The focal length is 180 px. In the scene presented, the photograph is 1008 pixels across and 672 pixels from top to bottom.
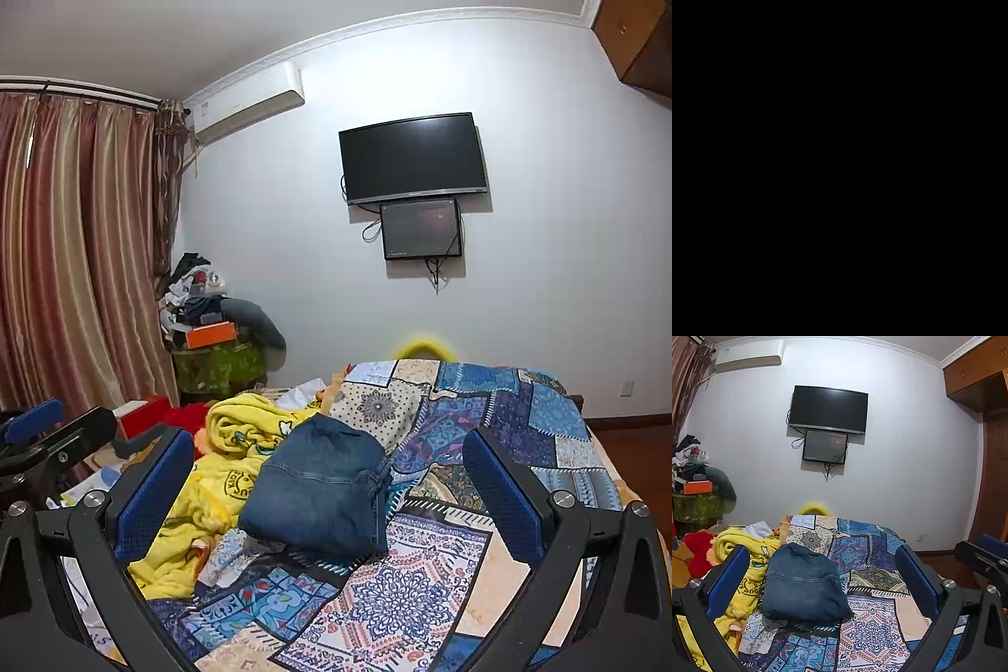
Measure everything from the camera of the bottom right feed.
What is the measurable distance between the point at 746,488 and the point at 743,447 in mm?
430

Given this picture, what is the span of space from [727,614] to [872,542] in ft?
2.28

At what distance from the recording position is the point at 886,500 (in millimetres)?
1767

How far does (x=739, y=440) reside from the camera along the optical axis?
1473mm

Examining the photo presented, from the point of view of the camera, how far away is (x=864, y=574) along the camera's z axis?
24.35 inches

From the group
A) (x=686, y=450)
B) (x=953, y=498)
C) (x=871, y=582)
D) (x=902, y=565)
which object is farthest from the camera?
(x=953, y=498)

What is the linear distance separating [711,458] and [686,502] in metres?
0.62

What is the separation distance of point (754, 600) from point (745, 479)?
144.1 centimetres

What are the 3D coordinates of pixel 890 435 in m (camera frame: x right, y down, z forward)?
(0.526, -0.678, 1.622)

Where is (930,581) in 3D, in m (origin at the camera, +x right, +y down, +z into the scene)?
(0.050, 0.042, 0.079)

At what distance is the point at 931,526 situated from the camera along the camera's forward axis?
6.251ft

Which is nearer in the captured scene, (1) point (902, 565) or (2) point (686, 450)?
(1) point (902, 565)

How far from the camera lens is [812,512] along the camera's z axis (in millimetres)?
1695

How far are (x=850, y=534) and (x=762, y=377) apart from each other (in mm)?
1759

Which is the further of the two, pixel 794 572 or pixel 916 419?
pixel 916 419

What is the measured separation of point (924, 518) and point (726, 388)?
2706mm

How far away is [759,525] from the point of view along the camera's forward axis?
1062 millimetres

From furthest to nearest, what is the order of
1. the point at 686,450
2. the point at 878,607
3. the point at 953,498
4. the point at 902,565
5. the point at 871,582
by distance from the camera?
the point at 953,498 → the point at 686,450 → the point at 871,582 → the point at 878,607 → the point at 902,565

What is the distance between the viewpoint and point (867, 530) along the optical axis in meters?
0.98

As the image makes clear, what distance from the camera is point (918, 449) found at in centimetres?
168.2

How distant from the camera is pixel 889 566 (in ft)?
2.50

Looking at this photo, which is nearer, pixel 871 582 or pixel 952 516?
pixel 871 582

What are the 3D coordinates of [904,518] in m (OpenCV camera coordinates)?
(0.714, 0.161, 1.837)
